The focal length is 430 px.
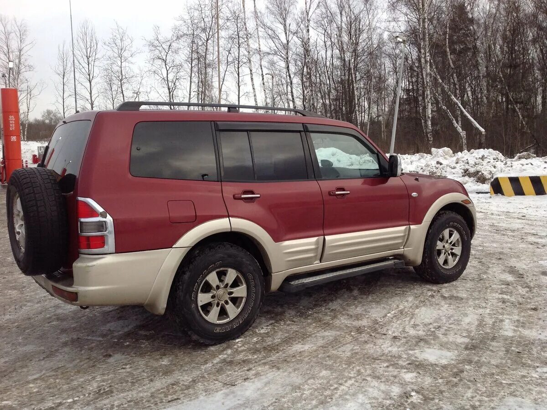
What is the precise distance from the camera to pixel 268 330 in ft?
12.8

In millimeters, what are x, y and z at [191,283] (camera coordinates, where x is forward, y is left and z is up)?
(3342, 636, -608)

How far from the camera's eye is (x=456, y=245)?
5.20m

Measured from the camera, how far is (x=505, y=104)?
28.4 meters

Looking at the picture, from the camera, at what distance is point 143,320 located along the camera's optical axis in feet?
13.8

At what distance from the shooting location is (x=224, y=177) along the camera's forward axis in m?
3.61

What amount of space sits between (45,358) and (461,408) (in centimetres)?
306

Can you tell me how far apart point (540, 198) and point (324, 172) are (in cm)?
999

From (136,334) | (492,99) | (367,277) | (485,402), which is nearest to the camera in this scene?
(485,402)

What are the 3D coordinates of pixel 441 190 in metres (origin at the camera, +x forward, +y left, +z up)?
(5.07, -1.97, 0.17)

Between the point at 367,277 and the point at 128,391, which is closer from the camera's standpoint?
the point at 128,391

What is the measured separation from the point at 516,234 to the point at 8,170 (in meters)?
17.1

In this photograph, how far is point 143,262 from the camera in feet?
10.3

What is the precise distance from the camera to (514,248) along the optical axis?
687cm

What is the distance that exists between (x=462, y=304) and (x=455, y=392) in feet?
5.98

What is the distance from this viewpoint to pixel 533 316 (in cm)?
408

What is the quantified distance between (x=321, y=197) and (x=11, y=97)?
53.9ft

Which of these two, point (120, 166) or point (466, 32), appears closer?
point (120, 166)

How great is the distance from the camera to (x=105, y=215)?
299 cm

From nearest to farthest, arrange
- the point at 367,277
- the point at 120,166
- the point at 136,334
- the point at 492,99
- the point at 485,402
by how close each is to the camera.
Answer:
1. the point at 485,402
2. the point at 120,166
3. the point at 136,334
4. the point at 367,277
5. the point at 492,99

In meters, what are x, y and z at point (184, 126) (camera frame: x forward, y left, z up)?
(3.55, 0.73, 0.65)

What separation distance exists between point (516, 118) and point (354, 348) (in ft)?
94.8
